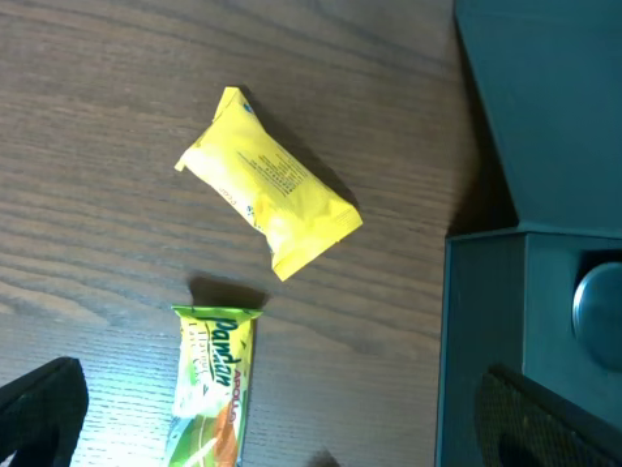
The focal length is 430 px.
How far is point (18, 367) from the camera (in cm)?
26.7
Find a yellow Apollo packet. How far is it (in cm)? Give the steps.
Pixel: (304, 218)
Opposite edges: (208, 130), (324, 250)
Span in pixels = sqrt((324 - 208)^2 + (250 - 130)^2) = 167 px
Real span: about 10.2 cm
Distance from the camera = focal length * real span / span in pixels = 430 * 10.2 / 167 = 26.3 cm
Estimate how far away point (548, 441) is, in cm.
7.0
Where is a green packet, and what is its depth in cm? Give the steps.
Pixel: (217, 328)
Opposite edges: (177, 385), (247, 390)
Span in pixels = sqrt((247 - 177)^2 + (390 - 385)^2) = 70 px
Real span: about 4.5 cm
Distance from the camera = focal length * real span / span in pixels = 430 * 4.5 / 70 = 27.6 cm
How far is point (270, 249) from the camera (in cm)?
26.8
